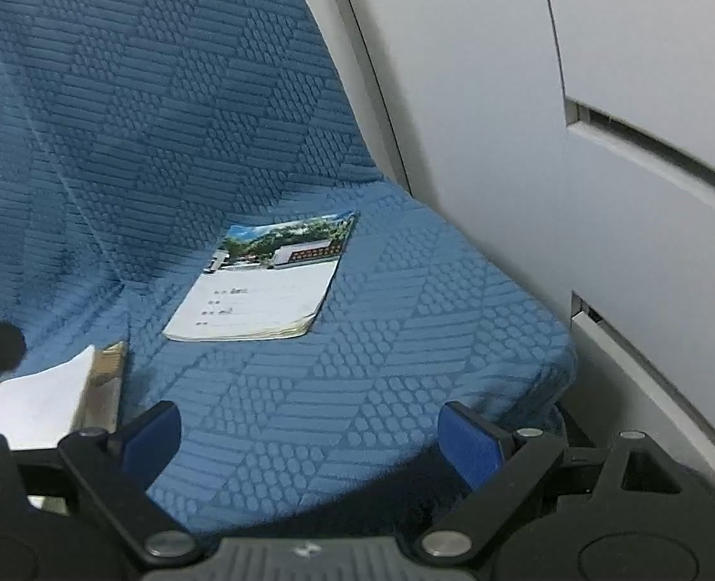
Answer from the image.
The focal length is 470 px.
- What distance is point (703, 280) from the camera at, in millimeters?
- Close to 260 millimeters.
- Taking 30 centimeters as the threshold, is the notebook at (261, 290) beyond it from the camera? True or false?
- true
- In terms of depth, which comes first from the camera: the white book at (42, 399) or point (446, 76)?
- the white book at (42, 399)
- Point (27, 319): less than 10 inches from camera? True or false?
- false
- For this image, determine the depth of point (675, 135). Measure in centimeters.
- The camera is 23.2 centimeters from point (675, 135).
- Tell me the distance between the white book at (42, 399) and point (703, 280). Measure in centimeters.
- About 53.9 centimeters, straight-line.
